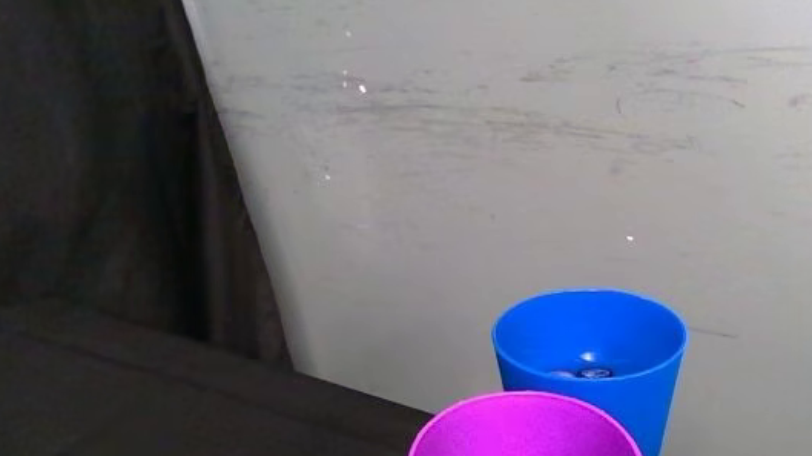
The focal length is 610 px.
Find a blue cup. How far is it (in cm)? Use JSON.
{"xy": [605, 347], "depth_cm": 23.2}
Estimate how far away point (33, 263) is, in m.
0.68
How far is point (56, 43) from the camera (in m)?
0.65
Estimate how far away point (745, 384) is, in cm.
60.2
